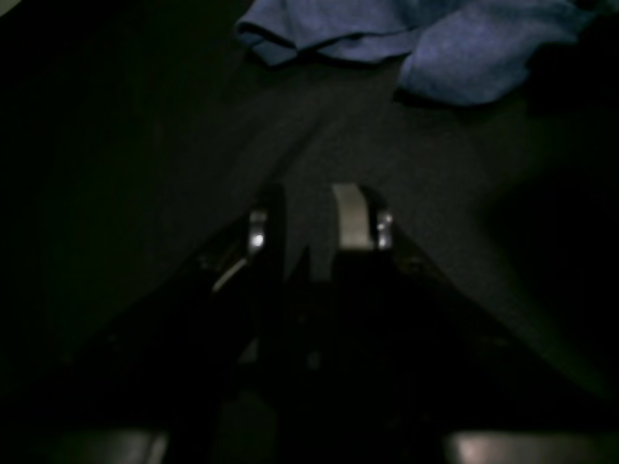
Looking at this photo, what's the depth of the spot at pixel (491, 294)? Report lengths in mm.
191 mm

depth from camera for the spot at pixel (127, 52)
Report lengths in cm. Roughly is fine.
38 cm

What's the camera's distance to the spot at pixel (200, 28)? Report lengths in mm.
347 mm

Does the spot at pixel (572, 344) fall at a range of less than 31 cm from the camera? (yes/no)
yes

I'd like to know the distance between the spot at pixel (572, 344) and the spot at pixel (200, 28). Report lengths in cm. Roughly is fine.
39 cm

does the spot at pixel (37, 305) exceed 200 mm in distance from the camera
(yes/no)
yes

